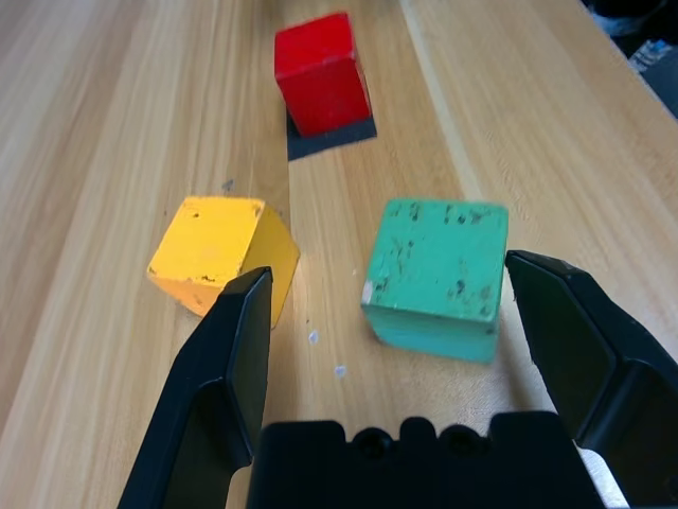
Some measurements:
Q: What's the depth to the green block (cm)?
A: 12.3 centimetres
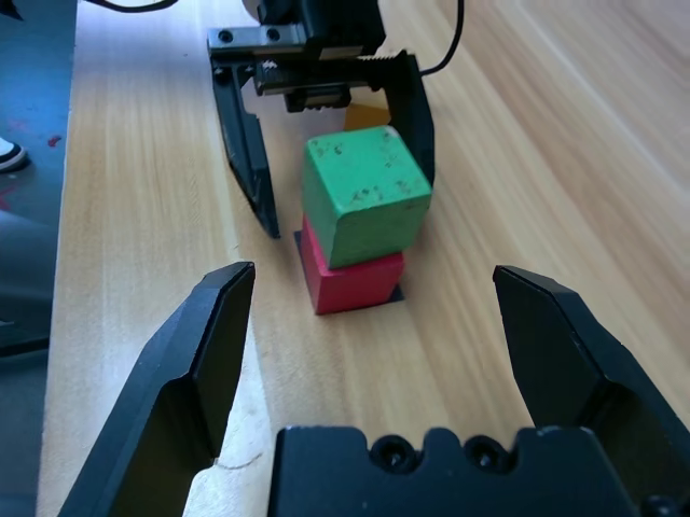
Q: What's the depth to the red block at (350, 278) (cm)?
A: 19.2 centimetres
